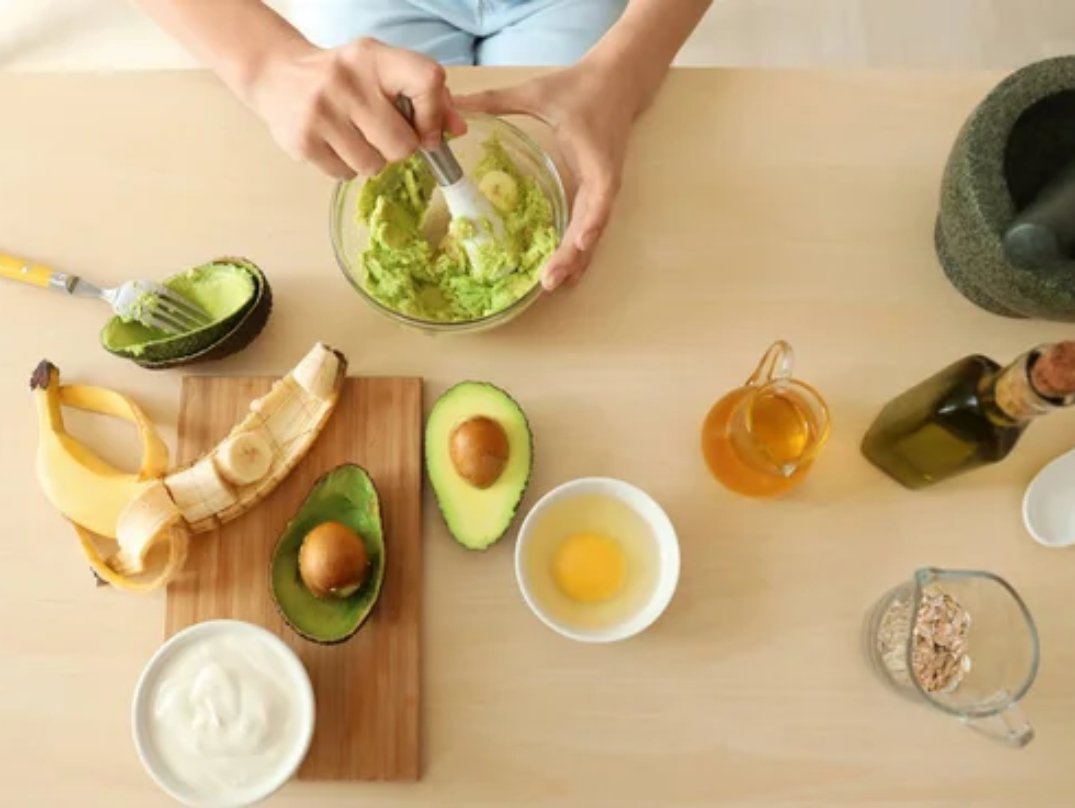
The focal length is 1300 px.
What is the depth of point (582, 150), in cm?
87.1
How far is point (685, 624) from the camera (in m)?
0.83
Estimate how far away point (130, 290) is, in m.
0.87
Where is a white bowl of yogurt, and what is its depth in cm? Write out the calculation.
Position in the image: (222, 714)
Edge pixels: (194, 806), (253, 624)
Apparent size = sqrt((253 - 194)^2 + (806 - 624)^2) = 191 px
Real size ≈ 11.4 cm
Distance from the camera = focal length * real size / apparent size = 1300 * 11.4 / 191 = 77.6 cm
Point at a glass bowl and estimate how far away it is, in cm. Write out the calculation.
Position in the image: (468, 159)
Edge pixels: (349, 279), (551, 159)
Apparent size = sqrt((551 - 349)^2 + (279 - 159)^2) = 235 px
Real size ≈ 16.3 cm
Distance from the camera = focal length * real size / apparent size = 1300 * 16.3 / 235 = 90.2 cm
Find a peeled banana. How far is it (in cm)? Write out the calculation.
Position in the image: (185, 490)
Edge pixels: (58, 508), (336, 405)
Apparent size = sqrt((336 - 58)^2 + (508 - 405)^2) = 296 px
Real size ≈ 19.3 cm
Distance from the camera = focal length * real size / apparent size = 1300 * 19.3 / 296 = 84.8 cm
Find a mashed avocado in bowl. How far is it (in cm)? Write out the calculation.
Position in the image: (431, 244)
Edge pixels: (347, 277), (562, 185)
Apparent size = sqrt((562 - 347)^2 + (277 - 185)^2) = 234 px
Real size ≈ 16.0 cm
Distance from the camera = focal length * real size / apparent size = 1300 * 16.0 / 234 = 88.9 cm
